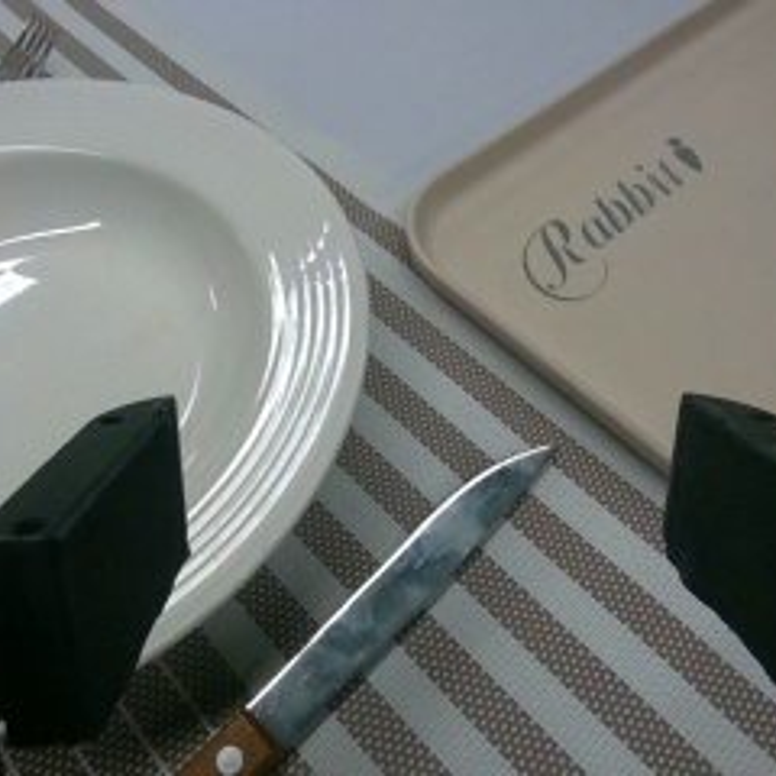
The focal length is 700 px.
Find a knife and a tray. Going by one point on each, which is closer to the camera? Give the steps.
Knife: at (273, 722), depth ≈ 16.3 cm
Tray: at (754, 231), depth ≈ 25.2 cm
Depths: 16.3 < 25.2
Closer: knife
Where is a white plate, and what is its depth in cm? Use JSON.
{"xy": [27, 253], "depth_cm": 23.7}
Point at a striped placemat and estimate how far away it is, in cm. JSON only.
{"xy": [570, 670], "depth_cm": 17.2}
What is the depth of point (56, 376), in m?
0.214
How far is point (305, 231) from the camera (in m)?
0.212
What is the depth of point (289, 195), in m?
0.219
